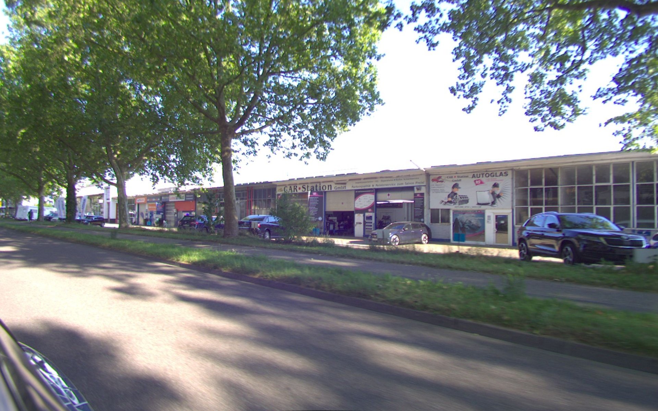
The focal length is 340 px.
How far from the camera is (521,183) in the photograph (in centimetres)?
2137

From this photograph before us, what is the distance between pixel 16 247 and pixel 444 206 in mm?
26118

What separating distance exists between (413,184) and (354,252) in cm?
1760

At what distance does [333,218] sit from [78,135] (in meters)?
23.0

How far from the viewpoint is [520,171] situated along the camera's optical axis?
74.2ft

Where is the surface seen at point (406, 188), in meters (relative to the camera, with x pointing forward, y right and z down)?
(26.76, 6.50, -1.20)

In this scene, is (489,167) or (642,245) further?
(489,167)

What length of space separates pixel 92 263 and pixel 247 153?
14.5m

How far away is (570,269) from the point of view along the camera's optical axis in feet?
23.0

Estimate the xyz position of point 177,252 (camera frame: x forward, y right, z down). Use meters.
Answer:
(10.33, -4.42, 1.41)

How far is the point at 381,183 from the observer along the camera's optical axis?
2803 cm

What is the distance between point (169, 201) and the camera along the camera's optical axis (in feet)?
175

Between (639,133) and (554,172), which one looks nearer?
(639,133)

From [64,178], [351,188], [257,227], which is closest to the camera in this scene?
[257,227]

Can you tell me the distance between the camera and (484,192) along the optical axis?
22780 mm

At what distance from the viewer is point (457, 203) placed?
2391cm

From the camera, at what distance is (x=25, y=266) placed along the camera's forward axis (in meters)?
7.98

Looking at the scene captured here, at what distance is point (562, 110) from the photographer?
1321cm

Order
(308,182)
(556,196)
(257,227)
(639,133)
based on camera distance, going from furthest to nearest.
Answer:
1. (308,182)
2. (556,196)
3. (257,227)
4. (639,133)

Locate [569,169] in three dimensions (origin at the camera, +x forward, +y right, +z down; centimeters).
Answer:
(2195, 1578, -218)

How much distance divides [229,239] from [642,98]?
15258mm

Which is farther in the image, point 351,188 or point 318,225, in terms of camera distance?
point 351,188

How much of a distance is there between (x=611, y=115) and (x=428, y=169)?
13.2 m
